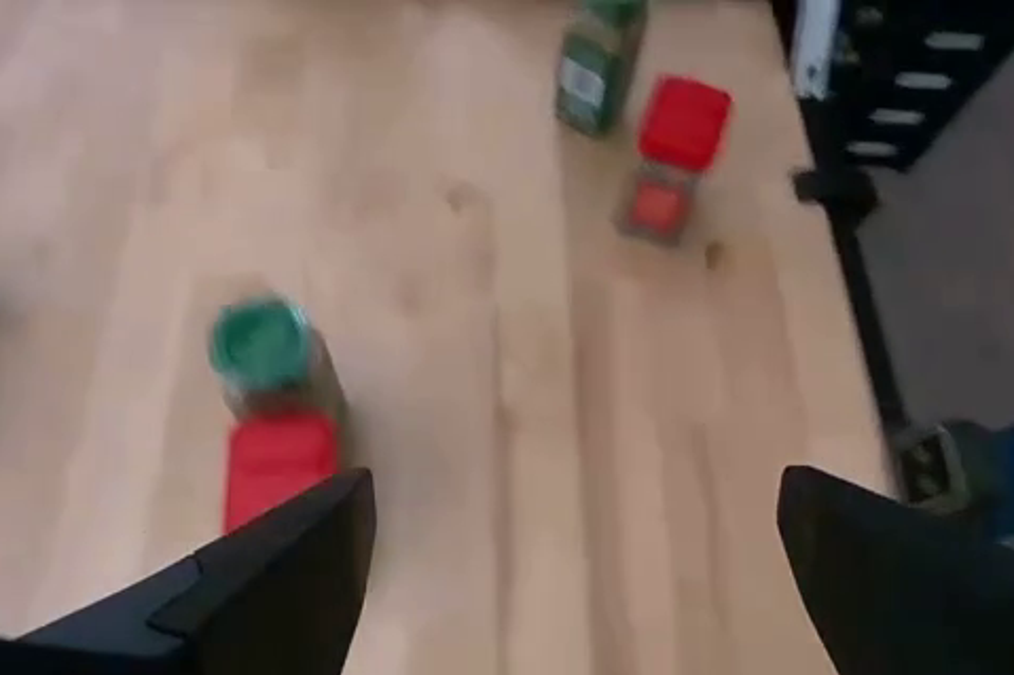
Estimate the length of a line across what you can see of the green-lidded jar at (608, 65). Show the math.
Actual span ~ 4.9 cm
Edge pixels: (562, 56), (635, 71)
Apparent span = sqrt((635 - 562)**2 + (71 - 56)**2) = 75 px
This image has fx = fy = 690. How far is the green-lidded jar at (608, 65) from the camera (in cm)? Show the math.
Depth = focal length * actual span / apparent span = 690 * 4.9 / 75 = 45.1 cm
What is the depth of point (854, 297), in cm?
45.5
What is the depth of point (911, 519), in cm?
8.3
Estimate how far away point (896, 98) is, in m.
0.642
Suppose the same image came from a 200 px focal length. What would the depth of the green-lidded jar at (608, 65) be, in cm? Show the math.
Depth = focal length * actual span / apparent span = 200 * 4.9 / 75 = 13.1 cm
